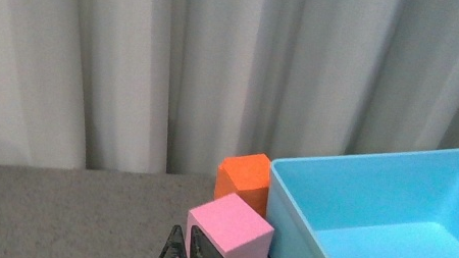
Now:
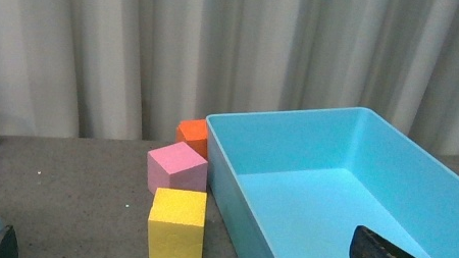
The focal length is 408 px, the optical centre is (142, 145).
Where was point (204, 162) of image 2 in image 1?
[269, 229]
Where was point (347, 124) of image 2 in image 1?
[449, 169]
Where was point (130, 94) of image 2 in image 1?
[155, 117]
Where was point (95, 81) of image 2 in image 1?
[109, 99]
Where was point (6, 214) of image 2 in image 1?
out of view
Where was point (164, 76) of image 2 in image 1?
[198, 94]
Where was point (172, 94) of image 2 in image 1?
[208, 116]
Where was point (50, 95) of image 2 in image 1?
[50, 117]
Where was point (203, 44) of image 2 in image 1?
[256, 55]
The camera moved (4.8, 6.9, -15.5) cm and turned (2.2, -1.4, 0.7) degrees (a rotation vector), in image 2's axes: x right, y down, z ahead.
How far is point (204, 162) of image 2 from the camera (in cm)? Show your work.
In image 1: (269, 229)
Lens distortion: small
Corrected for the turn = (269, 229) rotated by (-2.2, 1.4, -0.7) degrees = (282, 245)
Shift in y = 245 − 162 = 83 px
Pixels from centre = 245 − 145 = 100 px
Depth = (focal length × move down − pixels from centre × move ahead) ÷ shift = (408 × 6.9 − 100 × (-15.5)) ÷ 83 = (2815.2 − (-1550)) ÷ 83 = 4365.2 ÷ 83 = 52.6 cm
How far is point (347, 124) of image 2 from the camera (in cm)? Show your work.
In image 1: (449, 169)
Lens distortion: small
Corrected for the turn = (449, 169) rotated by (-2.2, 1.4, -0.7) degrees = (466, 181)
Shift in x = 466 − 347 = 119 px
Pixels from centre = 466 − 142 = 324 px
Depth = (focal length × move right − pixels from centre × move ahead) ÷ shift = (408 × 4.8 − 324 × (-15.5)) ÷ 119 = (1958.4 − (-5022)) ÷ 119 = 6980.4 ÷ 119 = 58.7 cm
